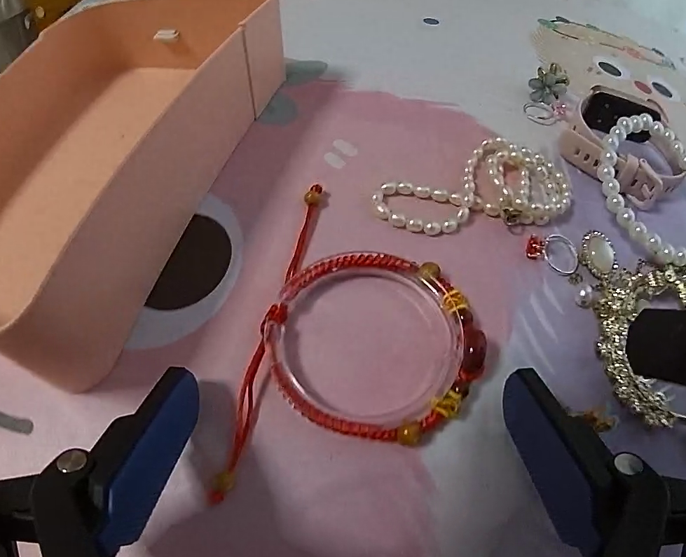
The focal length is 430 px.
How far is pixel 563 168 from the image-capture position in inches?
6.79

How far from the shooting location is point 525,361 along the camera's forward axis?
0.415 feet

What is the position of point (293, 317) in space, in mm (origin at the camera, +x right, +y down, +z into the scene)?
(-15, 12, 135)

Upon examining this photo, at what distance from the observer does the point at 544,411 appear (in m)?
0.085

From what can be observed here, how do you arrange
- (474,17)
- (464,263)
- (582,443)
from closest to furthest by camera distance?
1. (582,443)
2. (464,263)
3. (474,17)

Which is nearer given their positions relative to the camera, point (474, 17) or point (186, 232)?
point (186, 232)

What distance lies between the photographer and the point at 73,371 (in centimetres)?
11.0

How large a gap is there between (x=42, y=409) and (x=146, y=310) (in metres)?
0.053

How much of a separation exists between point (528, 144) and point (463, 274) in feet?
0.275

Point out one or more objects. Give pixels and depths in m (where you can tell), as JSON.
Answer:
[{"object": "box", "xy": [81, 197], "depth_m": 0.162}, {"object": "red corded bangle", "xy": [373, 344]}]

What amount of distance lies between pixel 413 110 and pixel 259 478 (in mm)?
166

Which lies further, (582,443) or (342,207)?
(342,207)

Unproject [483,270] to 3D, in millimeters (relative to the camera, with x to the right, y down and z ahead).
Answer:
(49, -3, 144)

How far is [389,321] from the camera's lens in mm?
134

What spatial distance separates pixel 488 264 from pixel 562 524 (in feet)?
0.315

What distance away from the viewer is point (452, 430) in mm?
116

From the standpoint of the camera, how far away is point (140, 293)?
0.438 ft

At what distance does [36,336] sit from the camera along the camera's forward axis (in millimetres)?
90
